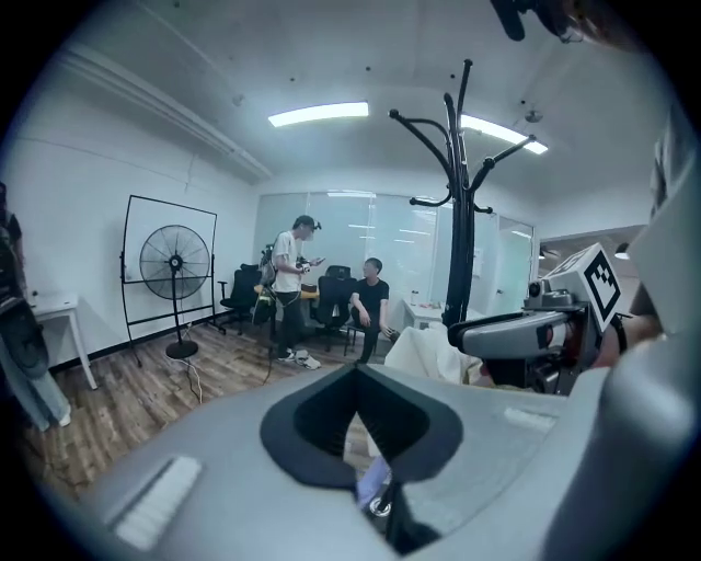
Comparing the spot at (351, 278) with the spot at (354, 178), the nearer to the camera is the spot at (351, 278).
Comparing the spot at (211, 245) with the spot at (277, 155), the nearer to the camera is the spot at (211, 245).
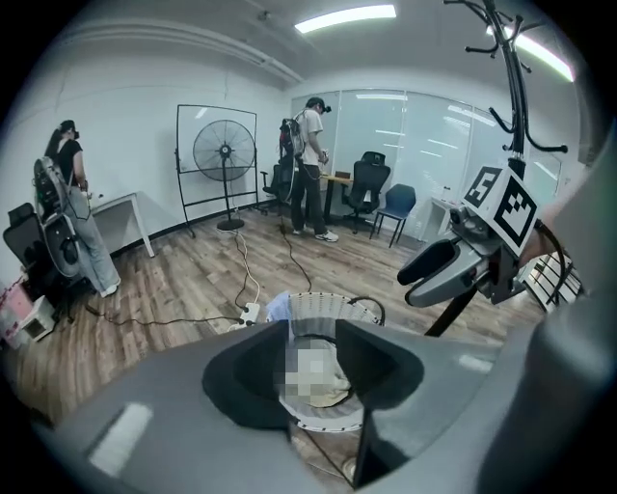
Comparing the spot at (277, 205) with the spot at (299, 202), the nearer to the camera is the spot at (299, 202).
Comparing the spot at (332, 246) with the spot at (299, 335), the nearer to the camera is the spot at (299, 335).
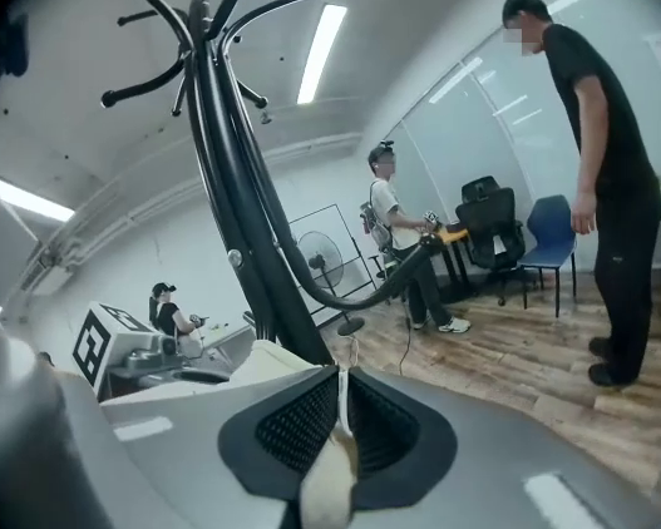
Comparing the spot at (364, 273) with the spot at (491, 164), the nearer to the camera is the spot at (491, 164).
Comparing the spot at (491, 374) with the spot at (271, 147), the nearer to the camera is the spot at (491, 374).
